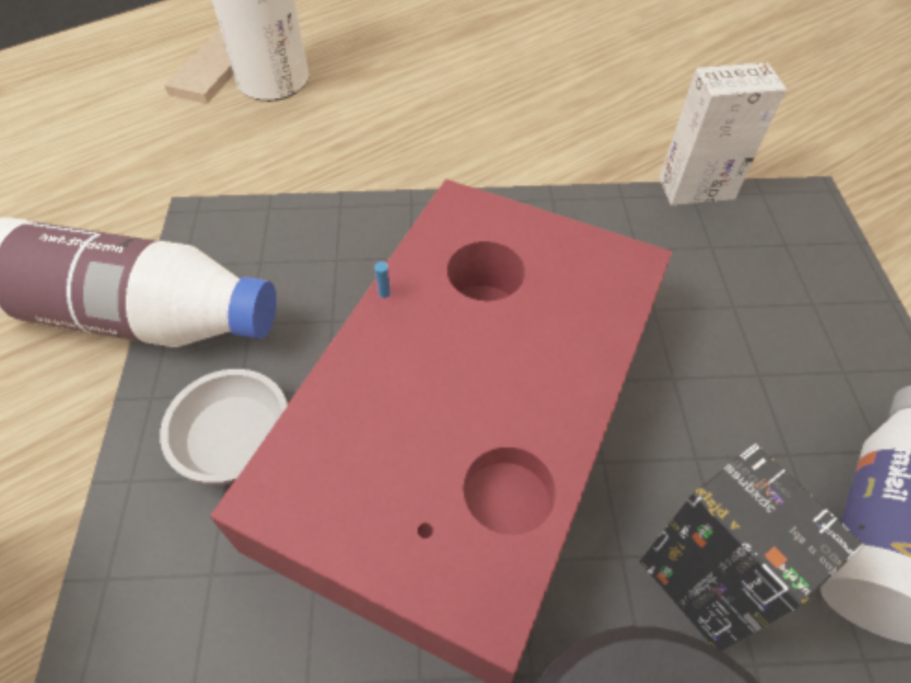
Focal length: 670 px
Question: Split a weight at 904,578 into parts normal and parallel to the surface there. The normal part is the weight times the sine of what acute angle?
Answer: 80°.

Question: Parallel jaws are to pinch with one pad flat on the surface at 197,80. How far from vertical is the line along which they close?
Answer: 0°.

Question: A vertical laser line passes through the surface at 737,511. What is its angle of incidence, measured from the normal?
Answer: 0°.

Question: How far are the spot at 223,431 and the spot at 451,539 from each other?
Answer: 14 cm.

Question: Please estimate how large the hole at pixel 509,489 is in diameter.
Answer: 4 cm.

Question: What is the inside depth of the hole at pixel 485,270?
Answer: 4 cm.

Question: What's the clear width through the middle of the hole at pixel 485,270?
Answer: 4 cm.

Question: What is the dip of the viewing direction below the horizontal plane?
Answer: 56°.

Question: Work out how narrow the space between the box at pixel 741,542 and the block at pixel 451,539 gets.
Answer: 3 cm.

